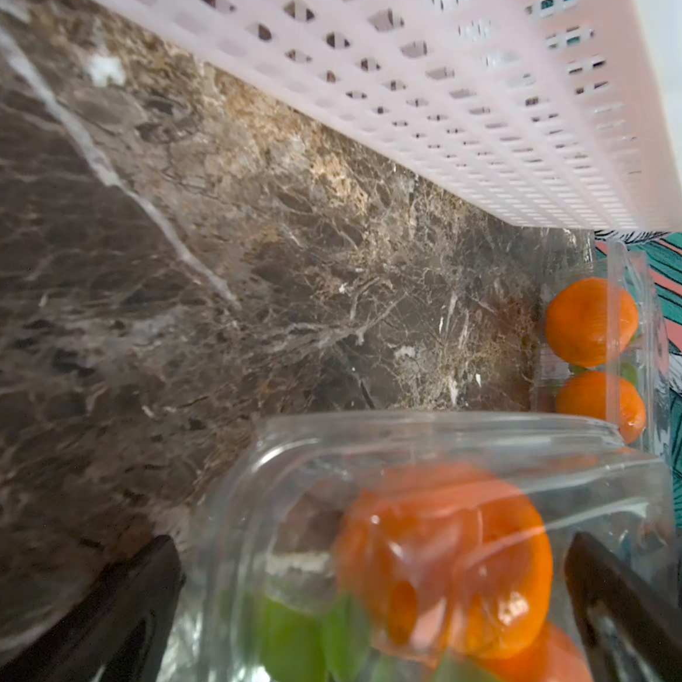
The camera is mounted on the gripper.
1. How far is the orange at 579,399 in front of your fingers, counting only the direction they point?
Approx. 18.2 cm.
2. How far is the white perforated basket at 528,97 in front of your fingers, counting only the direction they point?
Approx. 5.0 cm.
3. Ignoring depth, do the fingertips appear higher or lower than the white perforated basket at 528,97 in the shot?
In the shot, the fingertips appear lower than the white perforated basket at 528,97.
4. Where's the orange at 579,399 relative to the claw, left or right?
From what I can see, right.
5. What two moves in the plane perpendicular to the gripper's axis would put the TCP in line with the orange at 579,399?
It's 16.0 cm to the right and 8.9 cm down.
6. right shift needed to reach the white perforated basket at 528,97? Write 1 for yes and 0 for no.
1
